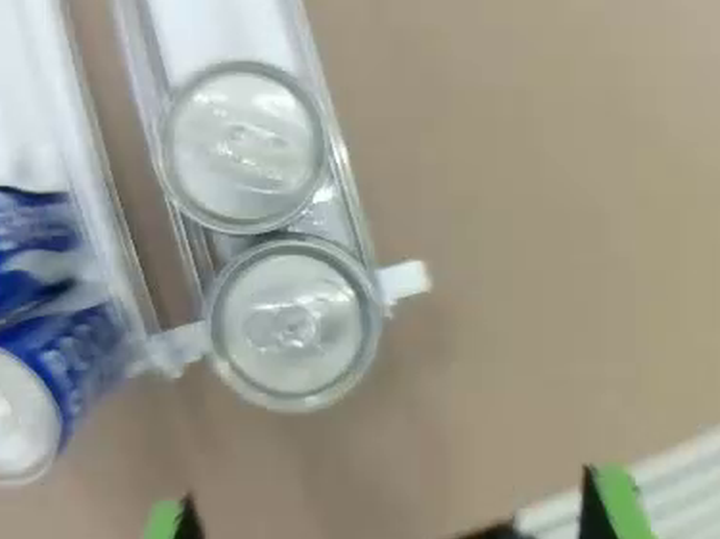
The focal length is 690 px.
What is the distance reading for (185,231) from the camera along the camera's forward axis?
0.35 meters

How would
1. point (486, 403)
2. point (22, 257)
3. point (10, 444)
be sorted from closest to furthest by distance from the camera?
point (10, 444) → point (22, 257) → point (486, 403)

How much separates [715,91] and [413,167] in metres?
0.19

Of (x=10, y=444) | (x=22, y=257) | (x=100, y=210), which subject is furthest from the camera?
(x=100, y=210)

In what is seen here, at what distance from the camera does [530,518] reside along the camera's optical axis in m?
0.53

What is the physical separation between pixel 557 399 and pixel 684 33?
0.760 feet

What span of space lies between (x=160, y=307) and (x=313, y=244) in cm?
17.0

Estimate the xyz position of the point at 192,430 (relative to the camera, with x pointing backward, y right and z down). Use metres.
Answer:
(-0.365, -0.092, 0.088)

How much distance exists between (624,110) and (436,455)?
0.735ft

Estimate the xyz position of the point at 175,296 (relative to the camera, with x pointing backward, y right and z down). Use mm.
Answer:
(-353, -96, 13)

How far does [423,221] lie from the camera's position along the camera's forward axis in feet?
1.19

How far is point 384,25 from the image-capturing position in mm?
351

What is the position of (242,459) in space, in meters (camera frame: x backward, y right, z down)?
(-0.369, -0.065, 0.105)

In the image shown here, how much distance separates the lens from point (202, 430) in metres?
0.36

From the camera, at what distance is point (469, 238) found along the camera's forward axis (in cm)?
36.7

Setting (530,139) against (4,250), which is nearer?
(4,250)

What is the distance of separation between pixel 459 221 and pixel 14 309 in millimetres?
226

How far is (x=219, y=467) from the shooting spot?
369 millimetres

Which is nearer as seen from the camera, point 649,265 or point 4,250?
point 4,250

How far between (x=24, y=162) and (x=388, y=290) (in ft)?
0.67

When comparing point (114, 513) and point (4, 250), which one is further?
point (114, 513)

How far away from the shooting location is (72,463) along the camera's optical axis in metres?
0.36

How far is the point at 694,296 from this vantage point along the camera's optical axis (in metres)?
0.38
